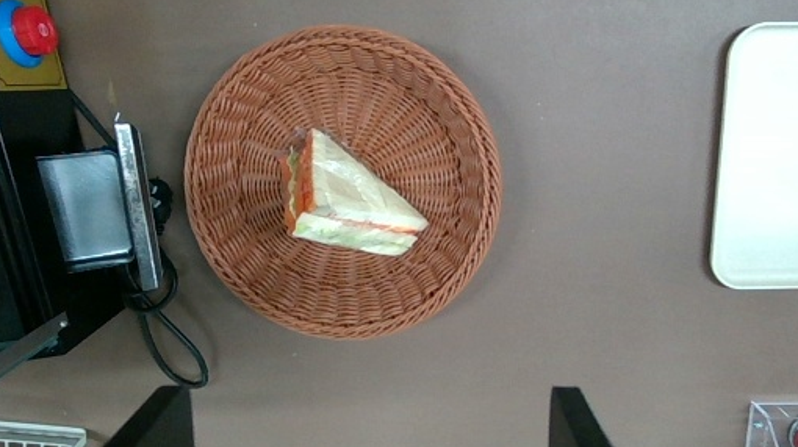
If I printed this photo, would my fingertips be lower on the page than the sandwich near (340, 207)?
Yes.
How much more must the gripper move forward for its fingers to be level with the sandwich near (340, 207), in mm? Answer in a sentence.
Looking down the gripper's axis, the fingertips are behind the sandwich near (340, 207) by 336 millimetres.
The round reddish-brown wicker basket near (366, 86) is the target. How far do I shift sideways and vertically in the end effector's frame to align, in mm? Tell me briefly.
It's 38 millimetres to the left and 90 millimetres up.
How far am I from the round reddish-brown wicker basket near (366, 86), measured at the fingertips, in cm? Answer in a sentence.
The distance separating the round reddish-brown wicker basket near (366, 86) from the fingertips is 44.5 centimetres.
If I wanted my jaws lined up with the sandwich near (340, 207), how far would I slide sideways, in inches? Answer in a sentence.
The left/right displacement of the sandwich near (340, 207) relative to the tool tip is 2.1 inches to the left.
